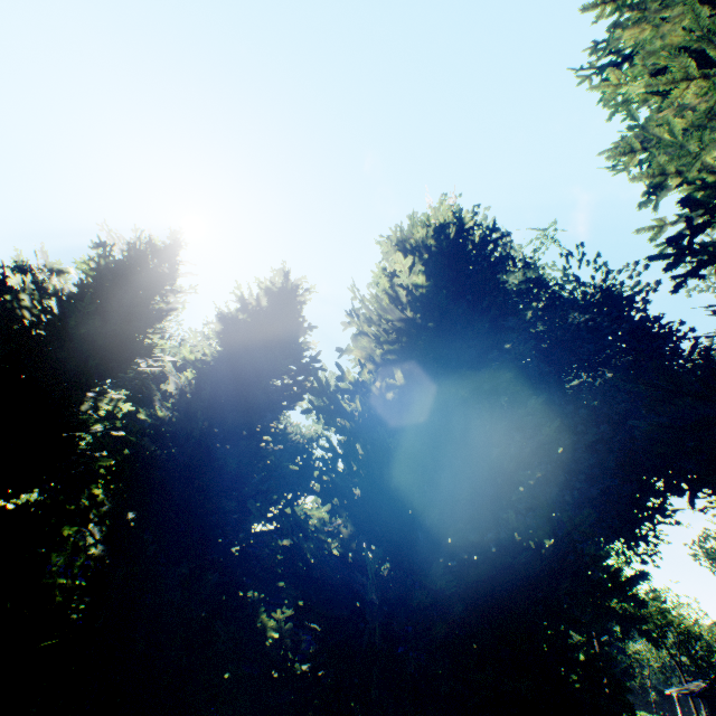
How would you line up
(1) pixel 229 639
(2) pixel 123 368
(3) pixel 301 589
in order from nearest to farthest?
1. (3) pixel 301 589
2. (1) pixel 229 639
3. (2) pixel 123 368

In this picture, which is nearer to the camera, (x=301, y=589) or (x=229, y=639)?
(x=301, y=589)

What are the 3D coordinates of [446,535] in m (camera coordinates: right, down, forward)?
(1.84, 3.66, 7.40)

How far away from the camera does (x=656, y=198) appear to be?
7.95 metres

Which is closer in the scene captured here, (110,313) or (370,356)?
(370,356)

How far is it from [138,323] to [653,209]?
14.4 metres

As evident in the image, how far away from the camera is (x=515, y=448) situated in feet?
50.1

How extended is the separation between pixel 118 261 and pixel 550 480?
1964cm

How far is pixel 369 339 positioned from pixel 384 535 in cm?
448

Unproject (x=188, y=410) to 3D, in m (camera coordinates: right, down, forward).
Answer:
(-4.07, 1.25, 8.59)

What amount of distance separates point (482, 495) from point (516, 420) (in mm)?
1800

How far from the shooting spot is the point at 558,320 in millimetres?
23000

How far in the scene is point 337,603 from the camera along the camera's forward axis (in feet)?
15.3

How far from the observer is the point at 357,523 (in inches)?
267

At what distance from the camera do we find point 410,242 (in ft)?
36.2

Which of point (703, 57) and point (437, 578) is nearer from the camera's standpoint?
point (437, 578)

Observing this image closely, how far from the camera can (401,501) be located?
6734 mm

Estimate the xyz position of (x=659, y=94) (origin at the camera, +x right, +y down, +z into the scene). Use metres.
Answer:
(7.67, -6.70, 9.10)

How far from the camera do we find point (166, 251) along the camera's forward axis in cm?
1319

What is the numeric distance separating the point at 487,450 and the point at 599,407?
1764cm

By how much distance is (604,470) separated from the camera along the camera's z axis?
1930cm

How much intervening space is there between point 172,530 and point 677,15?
51.3 ft

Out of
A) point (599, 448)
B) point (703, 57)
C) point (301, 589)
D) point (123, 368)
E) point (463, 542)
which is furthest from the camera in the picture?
point (599, 448)
